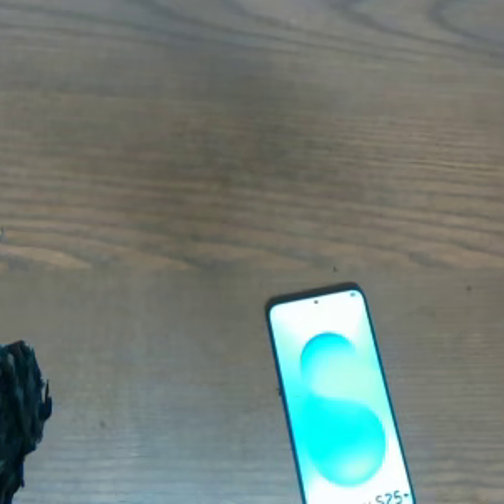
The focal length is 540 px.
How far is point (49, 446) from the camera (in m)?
0.351
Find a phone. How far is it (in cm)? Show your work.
Location: (329, 367)
Edges: (286, 411), (388, 391)
Apparent size = √((388 - 286)² + (411 - 391)²) = 104 px
Real size ≈ 7.4 cm
Depth = focal length × real size / apparent size = 540 × 7.4 / 104 = 38.4 cm
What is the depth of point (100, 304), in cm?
38.5
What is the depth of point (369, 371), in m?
0.389
